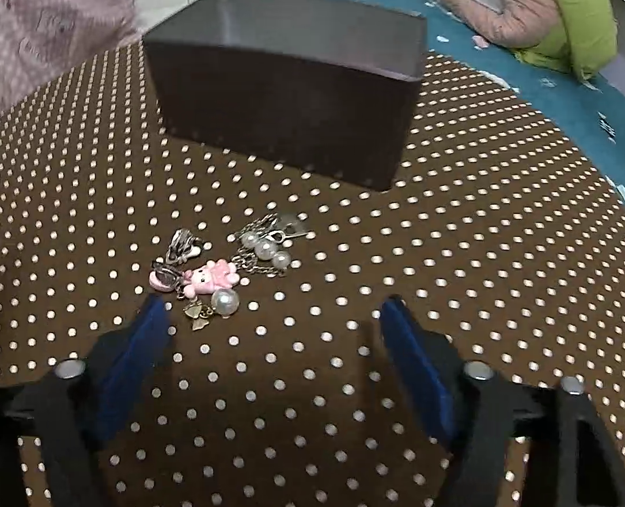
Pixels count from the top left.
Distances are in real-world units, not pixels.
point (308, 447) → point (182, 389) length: 5.3 centimetres
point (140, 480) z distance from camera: 10.3 centimetres
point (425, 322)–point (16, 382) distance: 18.5 centimetres
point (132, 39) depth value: 87.9 centimetres
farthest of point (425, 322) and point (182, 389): point (425, 322)
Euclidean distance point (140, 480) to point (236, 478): 3.6 centimetres
